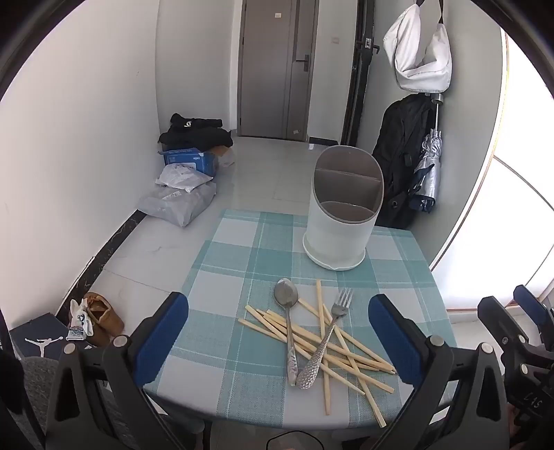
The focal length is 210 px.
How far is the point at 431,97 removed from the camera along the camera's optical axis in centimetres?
37.4

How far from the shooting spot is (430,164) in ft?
1.33

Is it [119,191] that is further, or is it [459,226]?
[119,191]

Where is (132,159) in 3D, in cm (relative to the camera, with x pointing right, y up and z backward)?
(-78.1, 41.9, -90.5)

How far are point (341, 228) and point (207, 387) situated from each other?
26.7 centimetres

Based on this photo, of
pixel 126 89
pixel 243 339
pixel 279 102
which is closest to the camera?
pixel 243 339

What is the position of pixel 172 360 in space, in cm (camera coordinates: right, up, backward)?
(-12.9, -15.2, -20.7)

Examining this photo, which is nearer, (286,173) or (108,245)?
(108,245)

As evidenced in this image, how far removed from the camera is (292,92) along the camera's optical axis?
2.04m

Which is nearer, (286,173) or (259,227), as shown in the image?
(259,227)

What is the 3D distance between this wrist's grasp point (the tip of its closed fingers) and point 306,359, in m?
0.15

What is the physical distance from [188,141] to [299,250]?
1.07 m

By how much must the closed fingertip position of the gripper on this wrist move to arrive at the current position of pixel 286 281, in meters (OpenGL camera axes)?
(0.015, -0.034, -0.188)

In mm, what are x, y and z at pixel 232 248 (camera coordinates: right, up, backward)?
(-77, -21, -369)

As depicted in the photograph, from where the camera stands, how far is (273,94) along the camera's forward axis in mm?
2085

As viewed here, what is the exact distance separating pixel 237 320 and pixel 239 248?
0.14 metres

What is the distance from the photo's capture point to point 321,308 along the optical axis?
280 millimetres

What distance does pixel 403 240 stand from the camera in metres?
0.42

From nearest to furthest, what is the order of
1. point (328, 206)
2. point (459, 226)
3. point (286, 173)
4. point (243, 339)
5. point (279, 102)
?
point (243, 339), point (328, 206), point (459, 226), point (286, 173), point (279, 102)

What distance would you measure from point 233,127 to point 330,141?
1.21 meters

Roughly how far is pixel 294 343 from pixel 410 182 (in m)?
0.49

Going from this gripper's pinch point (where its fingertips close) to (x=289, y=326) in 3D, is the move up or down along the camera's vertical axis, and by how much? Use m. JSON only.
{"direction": "down", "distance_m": 0.080}

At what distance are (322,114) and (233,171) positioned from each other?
54.12 inches

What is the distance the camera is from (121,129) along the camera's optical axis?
754 millimetres

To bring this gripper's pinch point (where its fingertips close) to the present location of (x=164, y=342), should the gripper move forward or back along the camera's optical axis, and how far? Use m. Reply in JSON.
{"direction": "back", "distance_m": 0.059}

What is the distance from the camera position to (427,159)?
0.41 meters

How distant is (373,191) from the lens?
11.98 inches
